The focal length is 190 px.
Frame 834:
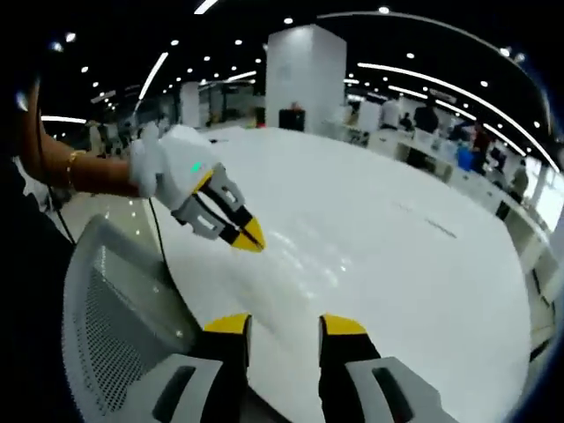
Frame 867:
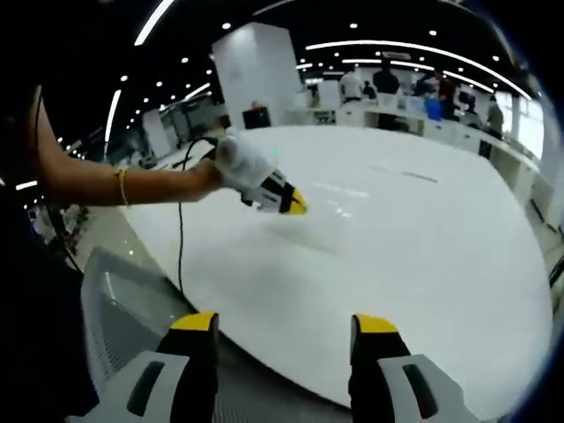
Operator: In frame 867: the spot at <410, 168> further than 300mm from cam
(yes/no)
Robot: Yes.
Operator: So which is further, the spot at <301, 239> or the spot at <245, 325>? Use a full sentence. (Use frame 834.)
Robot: Given the spot at <301, 239> and the spot at <245, 325>, the farther one from the lens is the spot at <301, 239>.
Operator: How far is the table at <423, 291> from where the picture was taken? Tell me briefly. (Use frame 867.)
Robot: The depth of the table at <423, 291> is 202mm.
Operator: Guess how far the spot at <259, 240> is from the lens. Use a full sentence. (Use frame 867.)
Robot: From where the picture was taken, the spot at <259, 240> is about 351mm away.
